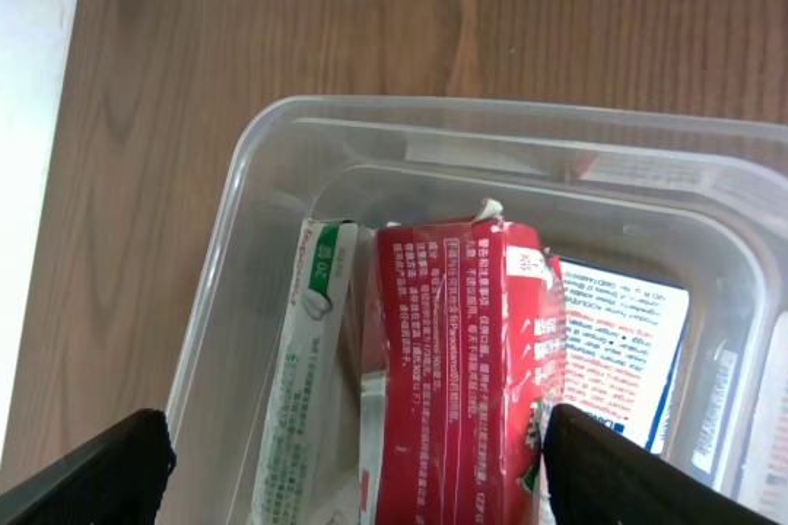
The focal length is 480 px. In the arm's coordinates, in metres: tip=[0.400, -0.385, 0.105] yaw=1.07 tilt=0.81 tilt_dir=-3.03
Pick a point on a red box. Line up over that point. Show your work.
Red box: pixel (470, 289)
Going straight down, the gripper lands at: (372, 423)
Offset right in the image ≈ 0.024 m
Offset up in the image ≈ 0.029 m
Image right, in the arm's axes = (cos(yaw), sin(yaw)) = (cos(1.07), sin(1.07)) = (0.480, 0.877)
Image up, in the arm's axes = (-sin(yaw), cos(yaw)) = (-0.877, 0.480)
Move = offset right × image right + offset up × image up = 0.024 × (0.480, 0.877) + 0.029 × (-0.877, 0.480) = (-0.014, 0.035) m
Target = tip + move = (0.400, -0.385) + (-0.014, 0.035) = (0.386, -0.350) m
Length of the move = √((-0.014)² + 0.035²) = 0.038 m
Already lined up (within 0.02 m)? 0.038 ≥ 0.02, so no
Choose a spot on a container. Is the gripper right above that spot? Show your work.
Container: pixel (661, 197)
Going straight down, the gripper lands at: (372, 423)
Offset right in the image ≈ 0.065 m
Offset up in the image ≈ 0.070 m
Image right, in the arm's axes = (cos(yaw), sin(yaw)) = (cos(1.07), sin(1.07)) = (0.480, 0.877)
Image up, in the arm's axes = (-sin(yaw), cos(yaw)) = (-0.877, 0.480)
Move = offset right × image right + offset up × image up = 0.065 × (0.480, 0.877) + 0.070 × (-0.877, 0.480) = (-0.030, 0.091) m
Target = tip + move = (0.400, -0.385) + (-0.030, 0.091) = (0.370, -0.294) m
Length of the move = √((-0.030)² + 0.091²) = 0.096 m
Lined up (within 0.02 m)? 0.096 ≥ 0.02, so no
